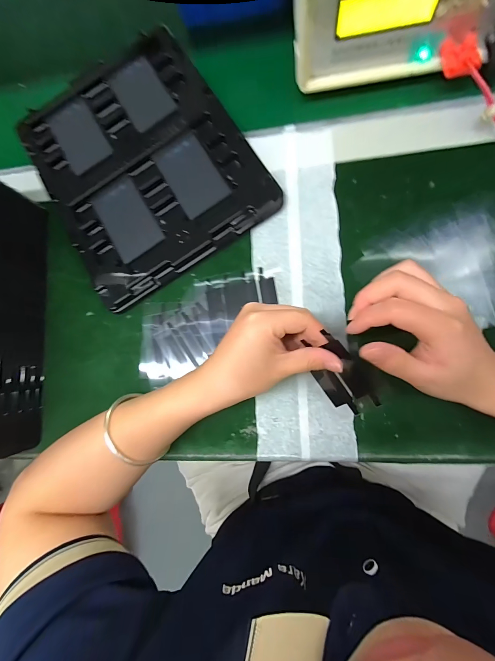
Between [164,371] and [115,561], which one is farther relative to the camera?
[164,371]

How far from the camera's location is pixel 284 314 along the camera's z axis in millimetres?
217

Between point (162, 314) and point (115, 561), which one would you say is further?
point (162, 314)

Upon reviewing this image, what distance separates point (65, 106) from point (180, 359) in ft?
1.095

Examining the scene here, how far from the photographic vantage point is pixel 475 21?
0.809ft

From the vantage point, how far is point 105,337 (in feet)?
1.046

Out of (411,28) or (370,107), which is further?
(370,107)

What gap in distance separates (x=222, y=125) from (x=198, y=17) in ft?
0.517

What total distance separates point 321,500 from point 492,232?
32.4cm

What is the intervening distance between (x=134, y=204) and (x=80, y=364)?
18.4cm

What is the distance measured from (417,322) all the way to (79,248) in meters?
0.335

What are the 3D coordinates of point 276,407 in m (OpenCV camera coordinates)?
(0.028, 0.075, 0.283)

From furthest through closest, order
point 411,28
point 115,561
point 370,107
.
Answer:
point 370,107 → point 411,28 → point 115,561

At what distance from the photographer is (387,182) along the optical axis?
29.4 cm

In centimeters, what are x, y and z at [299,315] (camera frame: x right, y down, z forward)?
(3.9, -1.1, 22.0)

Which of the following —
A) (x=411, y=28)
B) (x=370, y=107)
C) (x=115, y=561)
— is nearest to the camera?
(x=115, y=561)

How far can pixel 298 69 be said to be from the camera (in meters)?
0.282

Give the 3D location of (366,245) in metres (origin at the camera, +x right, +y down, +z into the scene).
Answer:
(0.120, -0.085, 0.290)

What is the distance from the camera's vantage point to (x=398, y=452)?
265 millimetres

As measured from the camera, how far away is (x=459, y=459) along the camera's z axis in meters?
0.255

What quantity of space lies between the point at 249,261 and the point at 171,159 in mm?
143

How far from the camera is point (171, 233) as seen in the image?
0.305 m

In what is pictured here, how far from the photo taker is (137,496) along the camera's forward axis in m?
0.964
